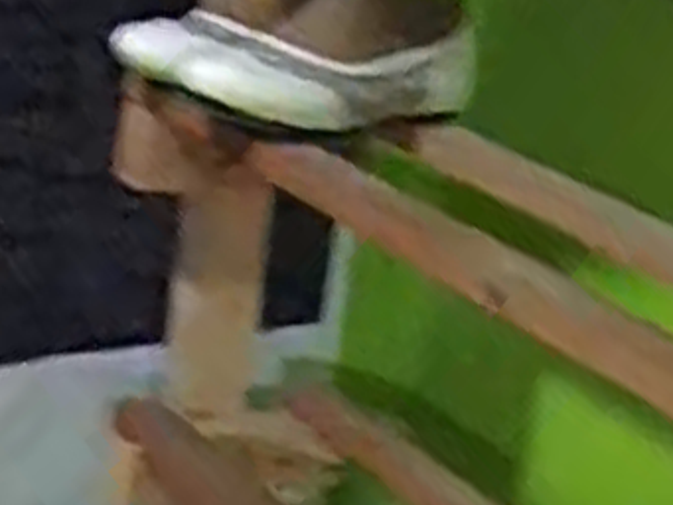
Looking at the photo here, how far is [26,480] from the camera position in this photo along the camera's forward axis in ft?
3.661

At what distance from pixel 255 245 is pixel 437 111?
0.612 ft

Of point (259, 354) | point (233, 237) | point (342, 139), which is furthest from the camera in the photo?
point (259, 354)

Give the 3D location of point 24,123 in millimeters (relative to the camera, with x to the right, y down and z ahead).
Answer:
(-234, -97, 1061)

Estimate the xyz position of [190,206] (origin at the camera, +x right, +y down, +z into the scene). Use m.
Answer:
(-0.104, -0.033, 1.006)

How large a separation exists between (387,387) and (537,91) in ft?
1.097

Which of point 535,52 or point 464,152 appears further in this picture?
point 535,52

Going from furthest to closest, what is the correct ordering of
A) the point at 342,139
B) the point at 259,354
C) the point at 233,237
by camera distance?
the point at 259,354
the point at 233,237
the point at 342,139

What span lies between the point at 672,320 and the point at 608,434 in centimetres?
12.5

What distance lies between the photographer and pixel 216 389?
1168mm

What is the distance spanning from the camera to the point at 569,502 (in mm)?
1231

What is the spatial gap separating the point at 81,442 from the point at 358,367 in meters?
0.270

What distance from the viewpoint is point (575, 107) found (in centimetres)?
110.5

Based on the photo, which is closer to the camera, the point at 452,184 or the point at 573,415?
the point at 452,184

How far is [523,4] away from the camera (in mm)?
1071

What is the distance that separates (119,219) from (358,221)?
26.5 cm

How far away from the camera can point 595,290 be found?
44.26 inches

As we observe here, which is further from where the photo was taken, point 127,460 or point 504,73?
point 504,73

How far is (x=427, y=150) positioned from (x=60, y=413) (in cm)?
36.4

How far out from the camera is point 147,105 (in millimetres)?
913

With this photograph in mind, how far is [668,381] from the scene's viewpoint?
3.864ft

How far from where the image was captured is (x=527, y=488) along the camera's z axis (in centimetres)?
121.7

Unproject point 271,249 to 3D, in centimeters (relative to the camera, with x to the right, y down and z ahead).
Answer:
(-5.0, -0.2, 108.7)
